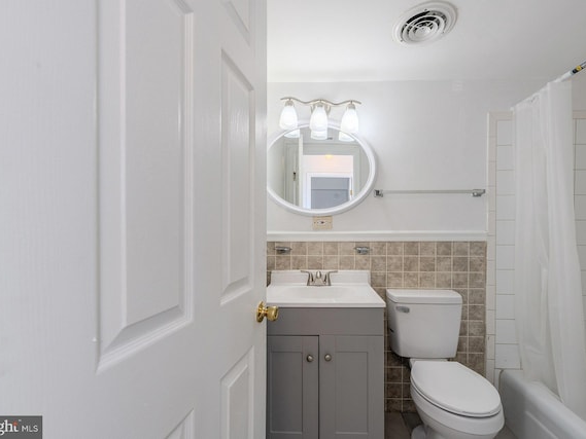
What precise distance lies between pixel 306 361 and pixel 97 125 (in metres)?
1.34

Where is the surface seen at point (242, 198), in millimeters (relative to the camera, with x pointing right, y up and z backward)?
(-128, 53, -720)

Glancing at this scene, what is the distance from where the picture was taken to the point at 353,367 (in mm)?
1338

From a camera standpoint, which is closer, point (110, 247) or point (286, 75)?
point (110, 247)

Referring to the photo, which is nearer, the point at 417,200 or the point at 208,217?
the point at 208,217

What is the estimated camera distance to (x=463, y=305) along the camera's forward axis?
171 centimetres

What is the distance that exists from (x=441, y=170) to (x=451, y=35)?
735 millimetres

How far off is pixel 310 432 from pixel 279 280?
79 centimetres

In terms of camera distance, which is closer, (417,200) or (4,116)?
(4,116)

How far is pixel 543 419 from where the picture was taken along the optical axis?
1.29 metres

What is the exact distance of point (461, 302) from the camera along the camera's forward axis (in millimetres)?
1574

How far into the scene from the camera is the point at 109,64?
0.33m

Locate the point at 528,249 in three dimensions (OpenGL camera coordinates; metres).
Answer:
(1.26, -0.16, -1.45)

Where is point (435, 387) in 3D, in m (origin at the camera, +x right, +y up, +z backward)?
(0.67, -0.78, -1.28)

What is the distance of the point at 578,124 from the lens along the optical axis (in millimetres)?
1653

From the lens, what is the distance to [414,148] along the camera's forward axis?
5.81 feet

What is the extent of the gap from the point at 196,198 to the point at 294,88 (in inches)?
61.9

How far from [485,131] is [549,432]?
5.30ft

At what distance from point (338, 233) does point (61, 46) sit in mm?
1616

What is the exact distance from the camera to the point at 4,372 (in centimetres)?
23

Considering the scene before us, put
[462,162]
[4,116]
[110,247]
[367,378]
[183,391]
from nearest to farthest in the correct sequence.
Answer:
[4,116] → [110,247] → [183,391] → [367,378] → [462,162]

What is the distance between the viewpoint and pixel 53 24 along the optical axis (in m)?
0.26

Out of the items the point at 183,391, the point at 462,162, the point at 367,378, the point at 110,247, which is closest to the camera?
the point at 110,247
